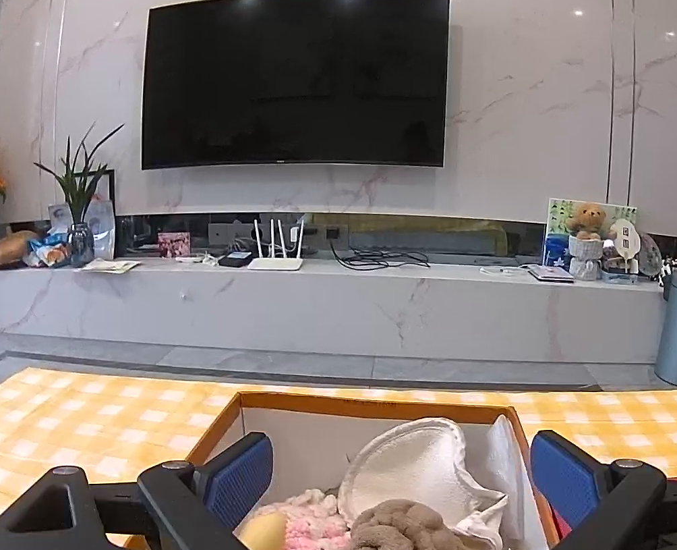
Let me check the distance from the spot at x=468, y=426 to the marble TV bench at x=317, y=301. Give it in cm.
142cm
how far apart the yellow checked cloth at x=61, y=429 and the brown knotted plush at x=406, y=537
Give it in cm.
45cm
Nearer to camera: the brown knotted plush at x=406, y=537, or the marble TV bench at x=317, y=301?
The brown knotted plush
